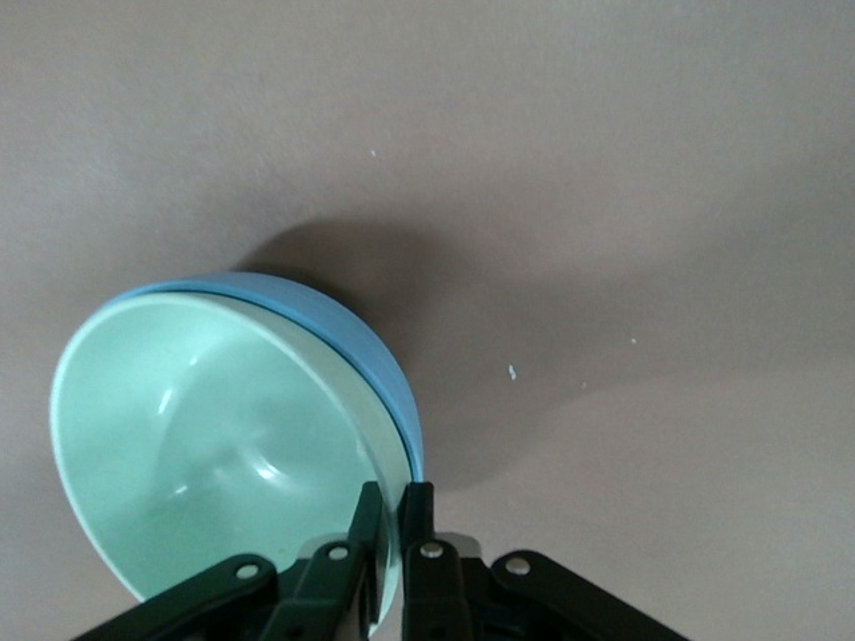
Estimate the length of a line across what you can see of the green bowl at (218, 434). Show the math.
Actual size: about 11.0 cm
Opposite edges: (52, 439), (406, 460)
Apparent size = sqrt((406 - 52)^2 + (460 - 439)^2) = 355 px
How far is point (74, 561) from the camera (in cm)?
29.2
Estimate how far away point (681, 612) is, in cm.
25.2
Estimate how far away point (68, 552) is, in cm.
29.0
